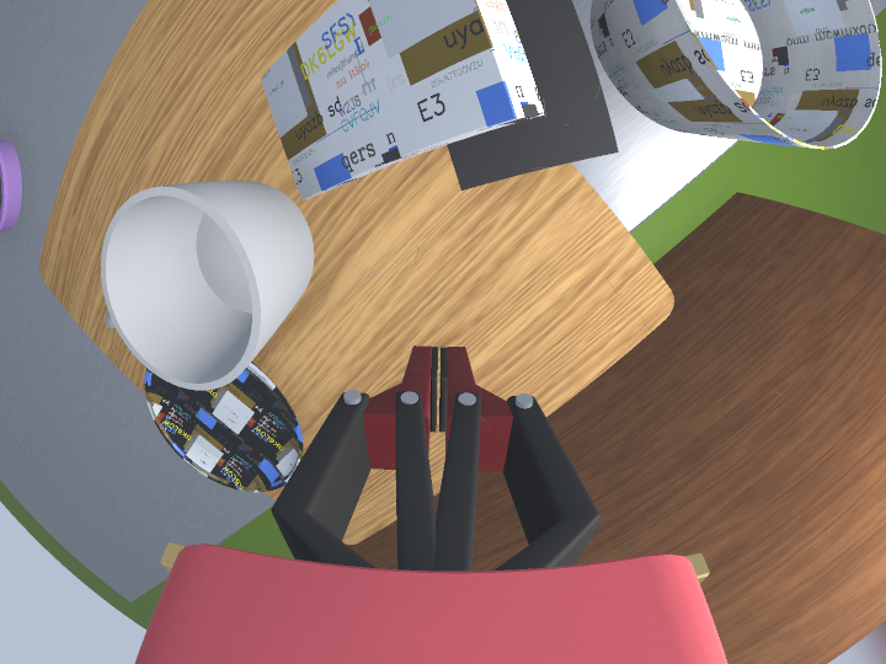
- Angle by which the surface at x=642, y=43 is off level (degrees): 88 degrees
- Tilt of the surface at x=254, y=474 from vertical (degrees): 69 degrees
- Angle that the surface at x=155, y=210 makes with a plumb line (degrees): 3 degrees
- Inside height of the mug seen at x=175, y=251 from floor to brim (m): 0.078 m
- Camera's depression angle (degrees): 66 degrees
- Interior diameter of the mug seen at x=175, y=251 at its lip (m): 0.091 m
